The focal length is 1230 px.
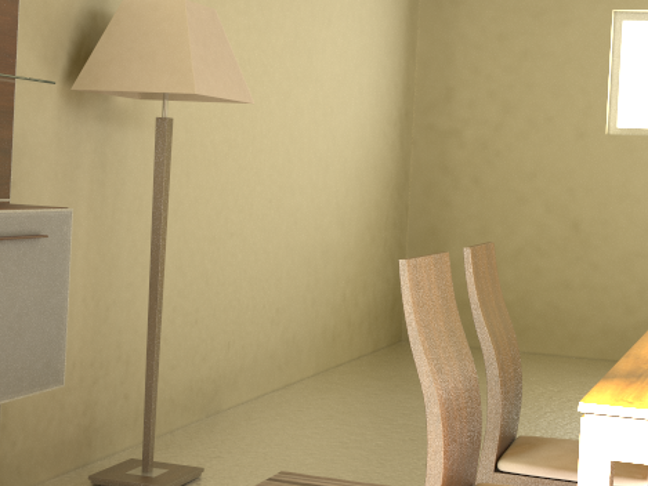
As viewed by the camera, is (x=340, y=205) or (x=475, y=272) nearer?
(x=475, y=272)

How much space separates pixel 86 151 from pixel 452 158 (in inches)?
168

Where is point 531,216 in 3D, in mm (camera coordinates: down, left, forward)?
(-186, -1430, 8377)

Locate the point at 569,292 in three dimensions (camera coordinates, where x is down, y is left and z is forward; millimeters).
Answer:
(335, -1680, 8302)

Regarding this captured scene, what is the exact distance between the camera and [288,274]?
666 centimetres

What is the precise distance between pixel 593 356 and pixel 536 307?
0.51 meters

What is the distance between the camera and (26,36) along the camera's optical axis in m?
4.28

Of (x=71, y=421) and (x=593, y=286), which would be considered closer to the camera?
(x=71, y=421)

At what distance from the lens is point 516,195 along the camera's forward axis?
27.6ft

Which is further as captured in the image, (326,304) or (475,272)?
(326,304)

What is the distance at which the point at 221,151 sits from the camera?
19.0ft

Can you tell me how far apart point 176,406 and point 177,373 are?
5.8 inches

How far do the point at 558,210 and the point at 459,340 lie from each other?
558 centimetres

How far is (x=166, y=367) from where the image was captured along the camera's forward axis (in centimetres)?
543

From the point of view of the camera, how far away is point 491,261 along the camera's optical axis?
343 centimetres

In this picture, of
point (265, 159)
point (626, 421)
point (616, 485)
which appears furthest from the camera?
point (265, 159)

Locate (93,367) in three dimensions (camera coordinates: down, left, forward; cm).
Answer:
(48, 89, 486)

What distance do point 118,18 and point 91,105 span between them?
1.29ft

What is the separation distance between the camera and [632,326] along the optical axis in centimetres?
816

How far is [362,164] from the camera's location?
25.2ft

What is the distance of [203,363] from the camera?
577cm

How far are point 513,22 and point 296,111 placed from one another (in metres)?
2.42

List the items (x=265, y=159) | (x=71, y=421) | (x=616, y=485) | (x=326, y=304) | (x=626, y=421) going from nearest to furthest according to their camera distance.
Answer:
(x=626, y=421), (x=616, y=485), (x=71, y=421), (x=265, y=159), (x=326, y=304)
